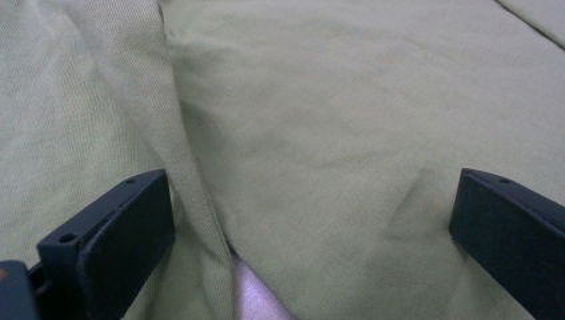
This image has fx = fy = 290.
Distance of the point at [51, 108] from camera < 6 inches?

Yes

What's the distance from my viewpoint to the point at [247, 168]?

It's 3.8 inches away.

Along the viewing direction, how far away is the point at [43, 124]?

It's roughly 4.1 inches from the lens.

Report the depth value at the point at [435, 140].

4.4 inches, roughly.

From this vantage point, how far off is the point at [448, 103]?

4.7 inches.

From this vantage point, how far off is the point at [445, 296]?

Roughly 3.4 inches from the viewpoint.

